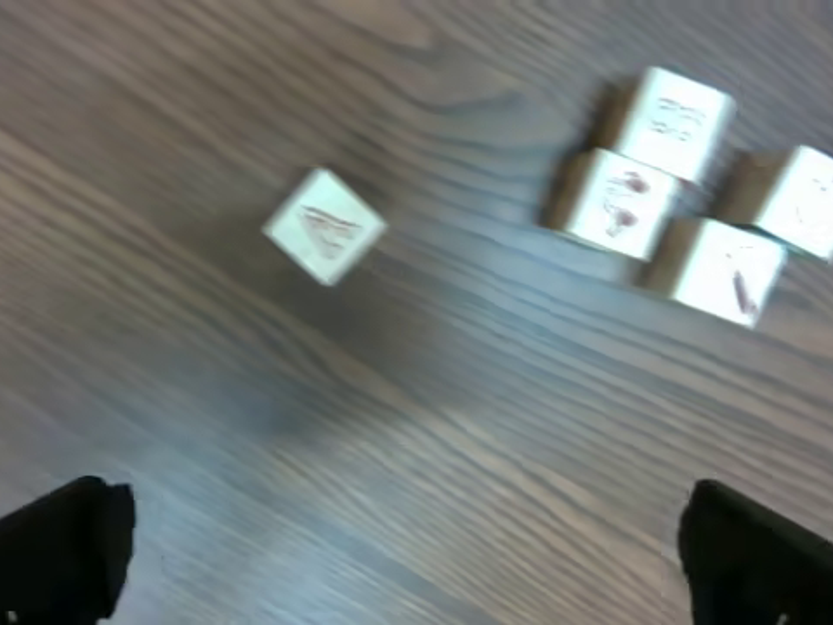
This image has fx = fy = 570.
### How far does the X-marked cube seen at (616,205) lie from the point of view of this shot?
~19 centimetres

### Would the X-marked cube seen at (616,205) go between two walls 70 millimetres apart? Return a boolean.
true

